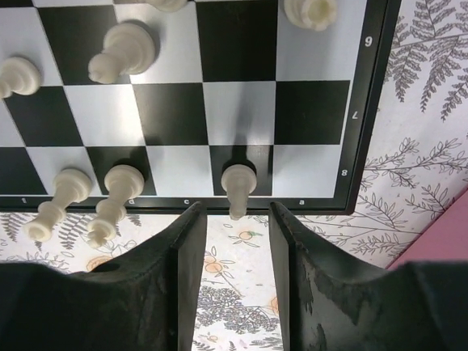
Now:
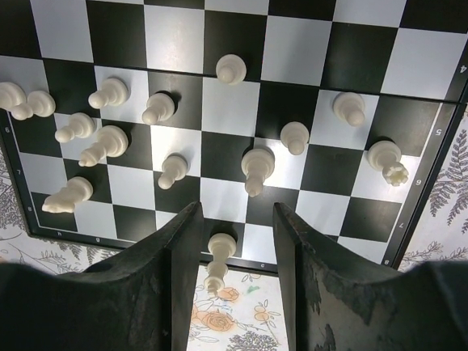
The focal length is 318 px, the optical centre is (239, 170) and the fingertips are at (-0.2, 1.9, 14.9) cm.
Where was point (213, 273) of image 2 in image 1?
[100, 215]
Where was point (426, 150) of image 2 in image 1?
out of view
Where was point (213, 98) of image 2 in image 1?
out of view
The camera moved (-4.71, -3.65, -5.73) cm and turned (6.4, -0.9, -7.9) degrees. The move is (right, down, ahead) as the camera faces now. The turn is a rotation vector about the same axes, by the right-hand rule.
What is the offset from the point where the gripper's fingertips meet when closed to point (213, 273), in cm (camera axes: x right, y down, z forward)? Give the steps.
Same point in image 1: (100, 215)
Lens distortion: small
With the camera's turn undone = (100, 215) rotated by (-6.4, 0.9, 7.9) degrees = (96, 232)
Shift in x = 96 - 213 = -117 px
Pixels from centre = 96 - 239 = -143 px
Depth = (focal length · move right - pixels from centre · move ahead) / shift = (318 · (-4.71) - (-143) · (-5.73)) / (-117) = (-1497.78 - 819.39) / (-117) = -2317.17 / (-117) = 19.8 cm
Right of the camera = (x - centre x) · depth / focal length = (213 - 239) · 19.8 / 318 = -1.6 cm
Down from the camera = (y - centre y) · depth / focal length = (273 - 170) · 19.8 / 318 = 6.4 cm
Offset = (right, down, depth) - fingertips = (-1.6, 6.4, 19.8) - (-0.2, 1.9, 14.9) = (-1.4, 4.5, 4.9) cm
Between the fingers? no
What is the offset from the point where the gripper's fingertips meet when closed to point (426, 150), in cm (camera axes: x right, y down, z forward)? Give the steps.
Same point in image 1: out of view, so can't triangulate
Estimated depth ≈ 17.7 cm
Right of the camera = (x - centre x) · depth / focal length = (426 - 239) · 17.7 / 318 = 10.4 cm
Down from the camera = (y - centre y) · depth / focal length = (150 - 170) · 17.7 / 318 = -1.1 cm
Offset = (right, down, depth) - fingertips = (10.4, -1.1, 17.7) - (-0.2, 1.9, 14.9) = (10.6, -3.0, 2.8) cm
Between the fingers? no
